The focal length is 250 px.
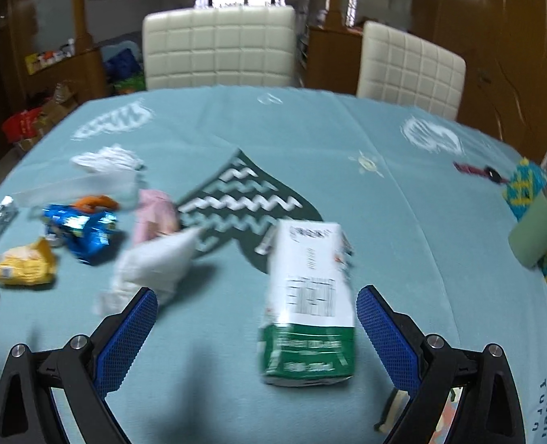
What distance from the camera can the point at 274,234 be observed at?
6.48 inches

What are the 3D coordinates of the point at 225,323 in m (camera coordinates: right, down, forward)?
(-0.031, 0.067, 0.152)

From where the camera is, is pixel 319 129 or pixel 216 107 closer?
pixel 319 129

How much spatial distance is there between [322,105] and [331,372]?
0.43m

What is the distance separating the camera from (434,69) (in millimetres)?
535

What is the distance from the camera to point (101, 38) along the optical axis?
2149mm

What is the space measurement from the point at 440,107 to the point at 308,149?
65.4 cm

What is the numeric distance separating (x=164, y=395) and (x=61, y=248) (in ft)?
0.56

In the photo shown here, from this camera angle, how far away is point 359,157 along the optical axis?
30.4cm

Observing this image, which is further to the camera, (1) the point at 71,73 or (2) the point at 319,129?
(1) the point at 71,73

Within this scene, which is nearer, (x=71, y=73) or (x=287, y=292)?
(x=287, y=292)

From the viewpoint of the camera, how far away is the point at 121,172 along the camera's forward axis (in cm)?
21.3

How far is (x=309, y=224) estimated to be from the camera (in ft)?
0.53

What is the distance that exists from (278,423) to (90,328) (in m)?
0.14

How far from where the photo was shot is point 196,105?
0.39 meters

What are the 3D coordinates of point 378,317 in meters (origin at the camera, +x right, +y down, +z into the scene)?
(0.043, 0.039, 0.090)

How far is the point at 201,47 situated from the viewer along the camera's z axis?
0.49m

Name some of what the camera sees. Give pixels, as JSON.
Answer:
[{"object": "knitted sleeve", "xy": [524, 178]}]
